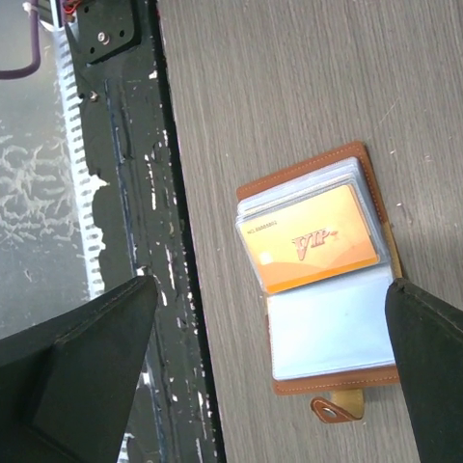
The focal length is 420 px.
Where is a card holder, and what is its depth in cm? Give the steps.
Pixel: (330, 346)
Edges: (299, 163), (357, 418)
Size in the image = √((357 - 299)² + (418 - 163)²) = 262 px
True size ≈ 17.1 cm
Depth = focal length · true size / size in the image = 420 · 17.1 / 262 = 27.4 cm
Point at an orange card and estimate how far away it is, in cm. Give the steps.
Pixel: (307, 240)
Edges: (294, 204), (322, 278)
Size in the image = √((322 - 294)² + (278 - 204)²) = 79 px
True size ≈ 5.3 cm
Depth = focal length · true size / size in the image = 420 · 5.3 / 79 = 28.2 cm
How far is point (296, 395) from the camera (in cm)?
31.2
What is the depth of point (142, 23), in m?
0.367
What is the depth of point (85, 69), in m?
0.404
